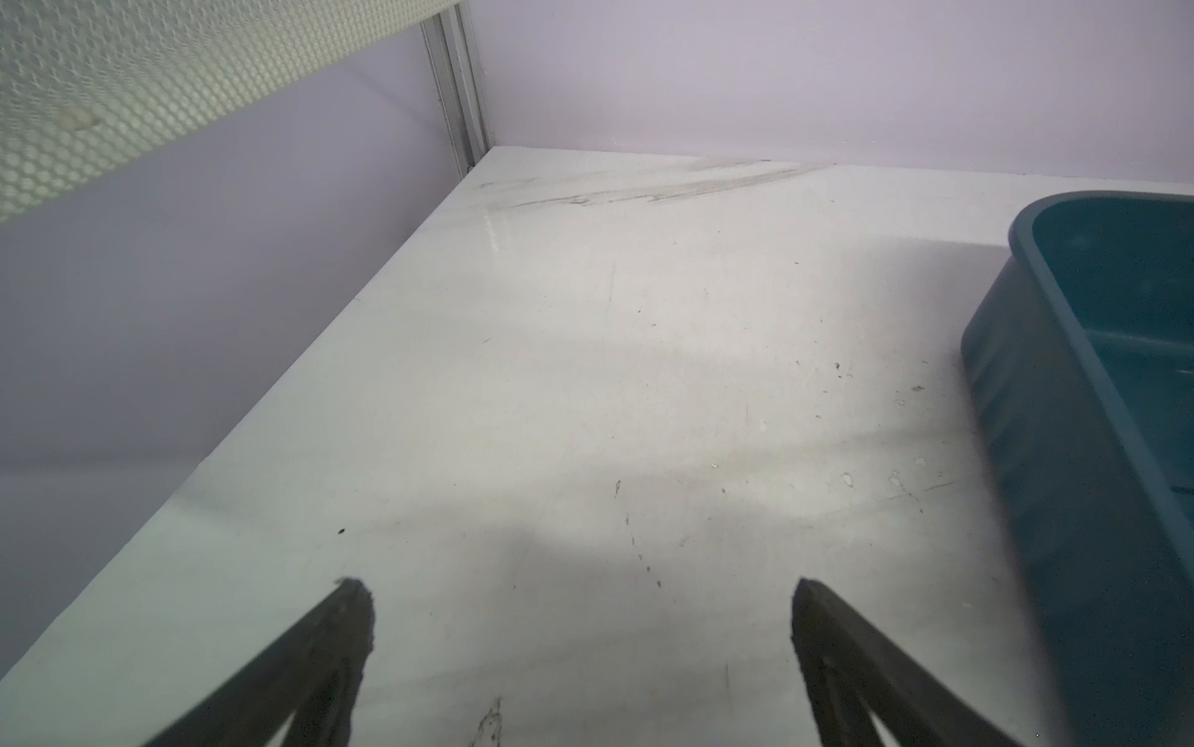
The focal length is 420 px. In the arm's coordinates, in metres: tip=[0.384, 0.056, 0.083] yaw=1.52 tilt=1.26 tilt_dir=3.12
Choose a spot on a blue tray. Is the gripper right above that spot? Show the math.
Blue tray: pixel (1079, 333)
Going straight down, the gripper lands at: (599, 680)
Error right in the picture ~ 0.155 m
Error up in the picture ~ 0.066 m
Picture right, in the arm's axes = (cos(yaw), sin(yaw)) = (cos(1.52), sin(1.52)) = (0.051, 0.999)
Picture up, in the arm's axes = (-sin(yaw), cos(yaw)) = (-0.999, 0.051)
Move = error right * picture right + error up * picture up = 0.155 * (0.051, 0.999) + 0.066 * (-0.999, 0.051) = (-0.058, 0.158) m
Target = tip + move = (0.384, 0.056) + (-0.058, 0.158) = (0.326, 0.214) m
Length of the move = sqrt((-0.058)**2 + 0.158**2) = 0.168 m
Lined up (within 0.02 m)? 0.168 >= 0.02, so no
